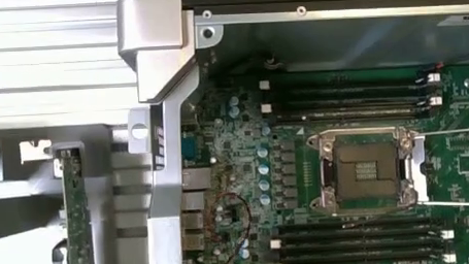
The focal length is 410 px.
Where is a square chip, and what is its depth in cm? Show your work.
Position in the image: (365, 167)
Edge pixels: (335, 171), (398, 171)
Span in the image = 398 - 335 = 63 px
Real span ≈ 5.6 cm
Depth = focal length * real span / span in the image = 410 * 5.6 / 63 = 36.4 cm
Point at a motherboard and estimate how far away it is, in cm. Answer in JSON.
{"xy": [339, 205], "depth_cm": 36.1}
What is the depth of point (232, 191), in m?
0.362
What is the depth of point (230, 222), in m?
0.360
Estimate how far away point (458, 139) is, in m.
0.365
